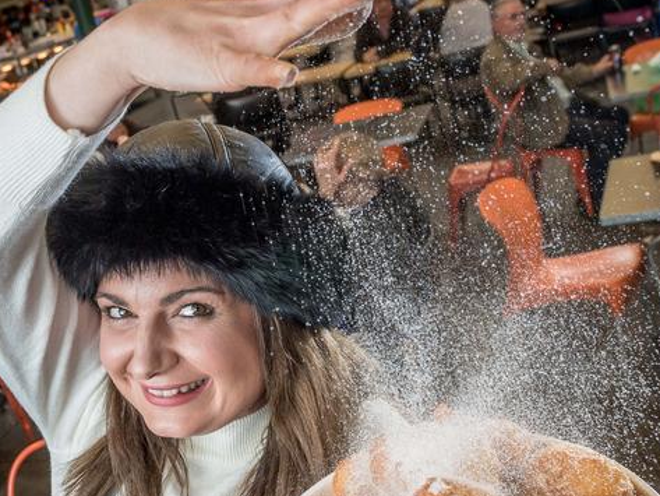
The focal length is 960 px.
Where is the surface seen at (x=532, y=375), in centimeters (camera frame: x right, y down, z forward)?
(34, 21, 162)

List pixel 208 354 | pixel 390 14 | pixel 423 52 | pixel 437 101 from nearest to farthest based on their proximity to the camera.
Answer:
pixel 208 354 → pixel 423 52 → pixel 437 101 → pixel 390 14

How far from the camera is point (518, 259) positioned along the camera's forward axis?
4098mm

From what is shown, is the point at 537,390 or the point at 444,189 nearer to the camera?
the point at 537,390

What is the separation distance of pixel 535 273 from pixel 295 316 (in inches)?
103

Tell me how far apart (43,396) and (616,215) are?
123 inches

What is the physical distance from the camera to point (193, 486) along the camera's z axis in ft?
5.13

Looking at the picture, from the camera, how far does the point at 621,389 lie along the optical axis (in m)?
3.49

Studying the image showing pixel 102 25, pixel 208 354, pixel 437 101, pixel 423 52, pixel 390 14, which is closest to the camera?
pixel 102 25

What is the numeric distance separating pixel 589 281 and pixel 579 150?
1368mm

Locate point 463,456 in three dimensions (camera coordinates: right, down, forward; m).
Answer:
(0.14, 0.22, 1.02)

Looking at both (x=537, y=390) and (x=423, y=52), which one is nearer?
(x=537, y=390)

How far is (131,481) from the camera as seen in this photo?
5.03 feet

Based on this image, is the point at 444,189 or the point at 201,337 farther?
the point at 444,189

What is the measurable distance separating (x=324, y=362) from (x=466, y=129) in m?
4.20

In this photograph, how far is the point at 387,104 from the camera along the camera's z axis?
24.1ft

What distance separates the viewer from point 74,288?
4.95 feet

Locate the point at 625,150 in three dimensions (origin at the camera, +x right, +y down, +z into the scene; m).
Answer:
(1.96, -0.65, 6.36)

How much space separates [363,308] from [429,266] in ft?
2.09

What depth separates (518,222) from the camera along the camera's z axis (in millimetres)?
4245

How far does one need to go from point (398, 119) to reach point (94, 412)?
4.53m

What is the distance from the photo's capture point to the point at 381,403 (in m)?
1.44

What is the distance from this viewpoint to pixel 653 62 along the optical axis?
6.38 metres
